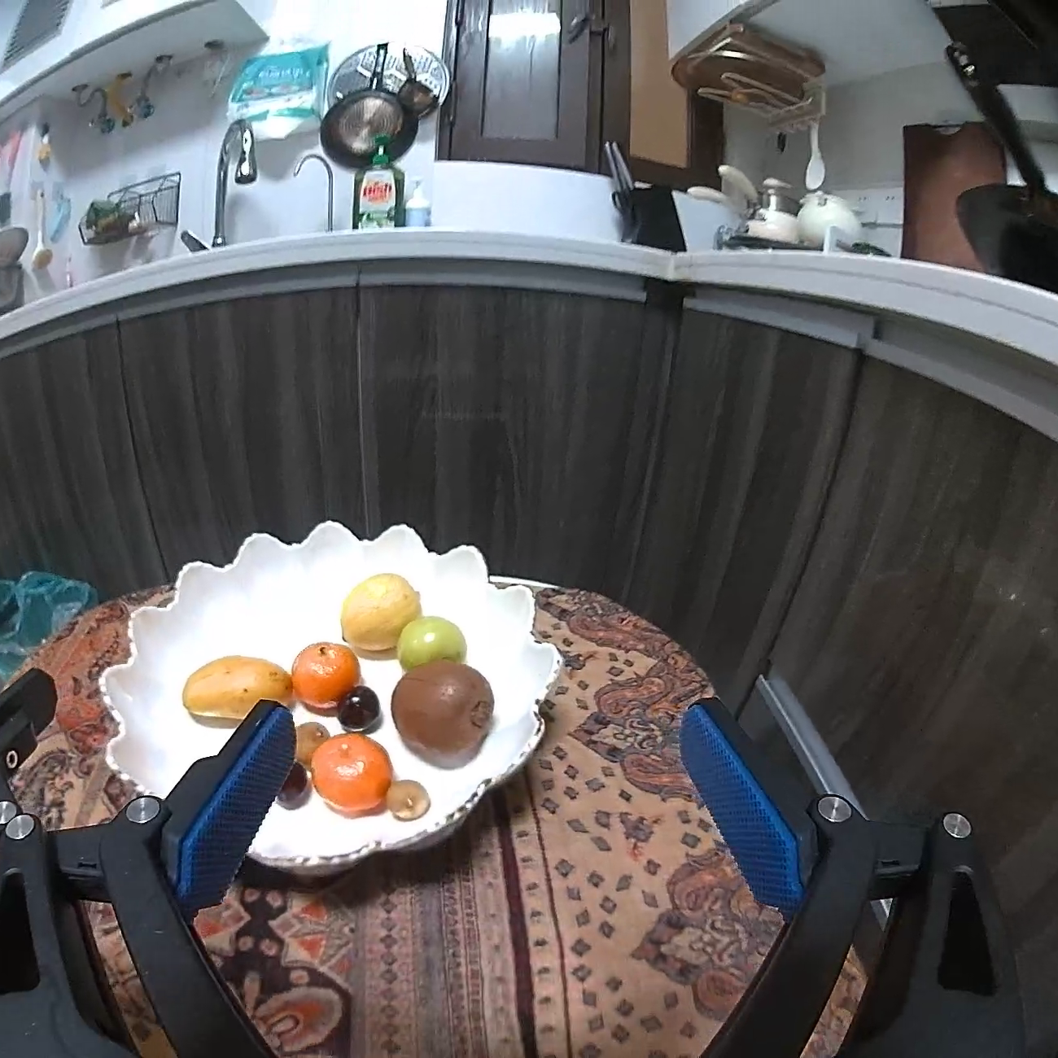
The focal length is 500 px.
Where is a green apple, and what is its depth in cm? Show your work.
Location: (431, 637)
Edges: (397, 646), (463, 636)
Apparent span = √((463 - 397)² + (646 - 636)²) = 67 px
Real span ≈ 4.4 cm
Depth = focal length · real span / apparent span = 500 · 4.4 / 67 = 32.8 cm
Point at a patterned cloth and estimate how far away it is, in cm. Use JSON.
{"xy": [590, 916], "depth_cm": 20.5}
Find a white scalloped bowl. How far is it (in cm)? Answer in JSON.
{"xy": [268, 604], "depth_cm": 37.1}
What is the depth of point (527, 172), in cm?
92.7
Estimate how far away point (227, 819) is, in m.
0.072
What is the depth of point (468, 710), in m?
0.268
